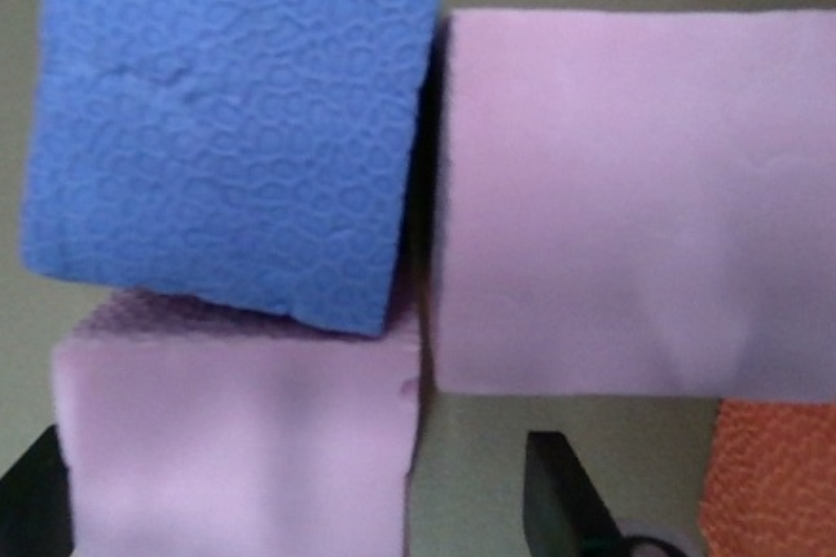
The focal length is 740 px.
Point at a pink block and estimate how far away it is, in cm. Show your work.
Location: (653, 200)
Edge pixels: (659, 393), (668, 14)
Apparent span = sqrt((668 - 659)^2 + (393 - 14)^2) = 379 px
True span ≈ 5.7 cm
Depth = focal length * true span / apparent span = 740 * 5.7 / 379 = 11.1 cm
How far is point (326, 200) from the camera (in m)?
0.11
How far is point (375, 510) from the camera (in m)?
0.12
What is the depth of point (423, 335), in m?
0.15
